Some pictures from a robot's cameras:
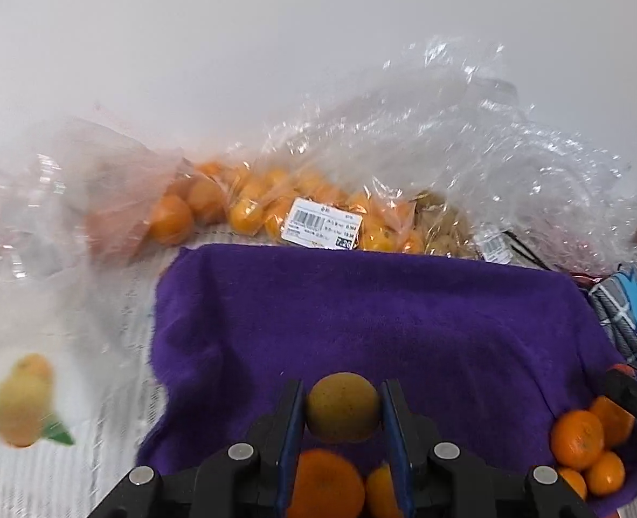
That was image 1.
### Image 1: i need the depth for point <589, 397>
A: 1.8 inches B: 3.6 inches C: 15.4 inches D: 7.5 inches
D

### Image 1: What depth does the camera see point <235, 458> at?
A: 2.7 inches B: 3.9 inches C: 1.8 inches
A

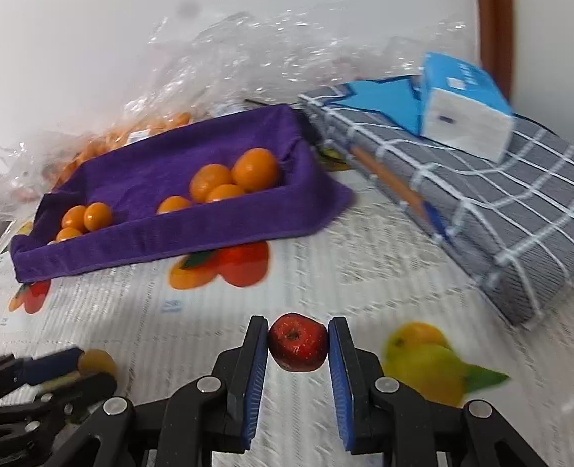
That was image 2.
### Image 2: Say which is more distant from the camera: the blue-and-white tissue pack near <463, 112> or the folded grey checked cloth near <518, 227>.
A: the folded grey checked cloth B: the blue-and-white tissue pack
B

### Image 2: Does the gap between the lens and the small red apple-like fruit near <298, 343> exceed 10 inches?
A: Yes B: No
B

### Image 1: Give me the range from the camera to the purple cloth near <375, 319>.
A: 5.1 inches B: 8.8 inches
B

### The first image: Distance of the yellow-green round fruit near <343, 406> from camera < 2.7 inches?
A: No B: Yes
A

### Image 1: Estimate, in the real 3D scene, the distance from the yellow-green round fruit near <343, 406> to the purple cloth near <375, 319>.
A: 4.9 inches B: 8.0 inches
A

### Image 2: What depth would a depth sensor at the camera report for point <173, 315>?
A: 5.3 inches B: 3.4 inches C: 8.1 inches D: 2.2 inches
C

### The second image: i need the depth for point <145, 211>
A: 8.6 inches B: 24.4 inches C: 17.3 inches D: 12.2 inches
D

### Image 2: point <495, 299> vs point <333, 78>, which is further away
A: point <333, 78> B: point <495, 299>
A

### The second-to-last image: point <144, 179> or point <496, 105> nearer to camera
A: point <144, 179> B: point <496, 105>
A

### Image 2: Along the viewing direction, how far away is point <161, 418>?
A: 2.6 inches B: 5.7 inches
A

